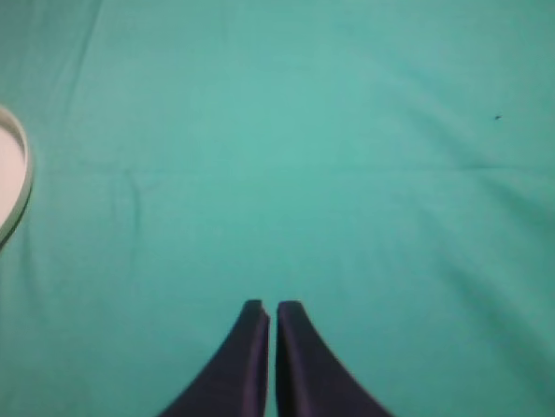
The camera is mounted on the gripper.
Give the depth of the spot at 259,163 relative to the camera. (Unit: mm) No need to be exact. Write numbers in words. -> three hundred seventy-eight millimetres
Is the distance from the camera to the spot at 149,91 smaller than the distance from the camera to the spot at 378,319? -> no
The spot at 246,19 and the spot at 325,196: which one is nearer to the camera? -> the spot at 325,196
How far is the spot at 409,93 from where the picture was taken (mm)? No need to be exact. Write numbers in words. -> three hundred seventy-one millimetres
depth from camera for the spot at 458,141
(Unit: mm) No need to be exact. Write numbers in words. -> three hundred fifty millimetres
I'd like to know the distance between the spot at 149,91 and the spot at 259,163. (Unit: mm) No need to be exact. Write numbers in words. -> one hundred thirty-three millimetres
